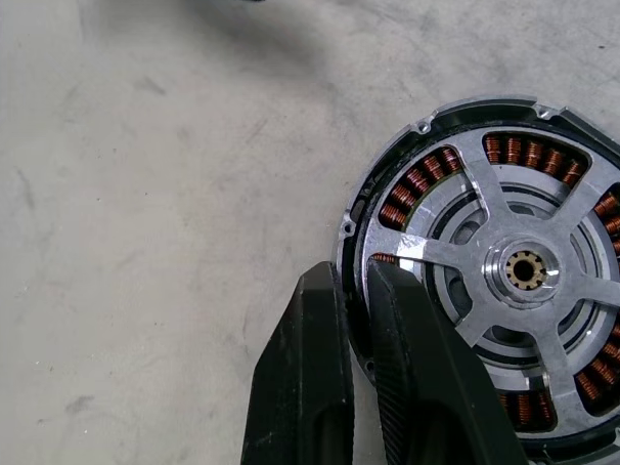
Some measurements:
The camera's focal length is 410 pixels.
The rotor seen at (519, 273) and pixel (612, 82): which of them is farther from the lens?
pixel (612, 82)
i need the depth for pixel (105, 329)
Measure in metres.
0.123
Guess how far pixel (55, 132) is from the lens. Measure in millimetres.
135
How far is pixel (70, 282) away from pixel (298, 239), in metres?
0.074
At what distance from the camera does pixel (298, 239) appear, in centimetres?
12.6
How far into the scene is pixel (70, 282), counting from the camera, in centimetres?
12.6
